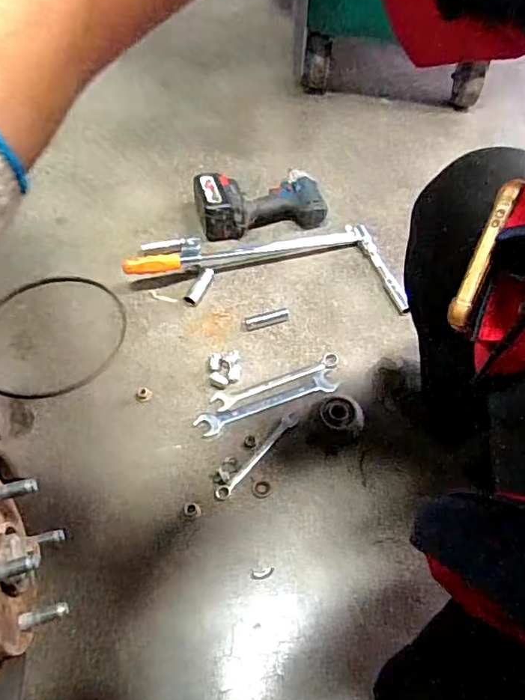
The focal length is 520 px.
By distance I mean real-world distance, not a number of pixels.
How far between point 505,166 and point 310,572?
0.550 m

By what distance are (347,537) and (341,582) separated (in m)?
0.066

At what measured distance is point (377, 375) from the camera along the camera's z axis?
837mm

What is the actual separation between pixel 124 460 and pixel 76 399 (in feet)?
0.466

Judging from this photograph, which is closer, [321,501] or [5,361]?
[321,501]

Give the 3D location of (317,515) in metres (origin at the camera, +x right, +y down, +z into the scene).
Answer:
(0.082, 0.248, 0.744)

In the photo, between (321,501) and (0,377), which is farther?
(0,377)

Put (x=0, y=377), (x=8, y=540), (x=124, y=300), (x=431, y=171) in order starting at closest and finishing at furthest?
(x=8, y=540) → (x=0, y=377) → (x=124, y=300) → (x=431, y=171)

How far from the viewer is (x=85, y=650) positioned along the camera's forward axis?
2.104 ft

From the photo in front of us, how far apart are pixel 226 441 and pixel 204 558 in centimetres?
18.1

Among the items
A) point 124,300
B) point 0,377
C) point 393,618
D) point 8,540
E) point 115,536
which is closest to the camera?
point 8,540

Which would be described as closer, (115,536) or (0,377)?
(115,536)

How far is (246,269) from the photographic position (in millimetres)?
1015

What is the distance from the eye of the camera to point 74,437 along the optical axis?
822mm

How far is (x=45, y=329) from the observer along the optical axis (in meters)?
0.933

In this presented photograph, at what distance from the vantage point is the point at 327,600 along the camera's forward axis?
66.8cm

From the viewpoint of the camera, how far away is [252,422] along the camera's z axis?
2.702 feet

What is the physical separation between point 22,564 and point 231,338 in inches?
23.92

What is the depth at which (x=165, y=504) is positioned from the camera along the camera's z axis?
75.0cm

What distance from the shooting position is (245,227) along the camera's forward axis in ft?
3.450

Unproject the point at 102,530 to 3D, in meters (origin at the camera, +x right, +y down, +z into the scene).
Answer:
(-0.224, 0.257, 0.727)

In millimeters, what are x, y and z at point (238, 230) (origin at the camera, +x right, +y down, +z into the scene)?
(-43, -225, 1052)

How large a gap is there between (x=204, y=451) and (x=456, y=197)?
1.640 ft
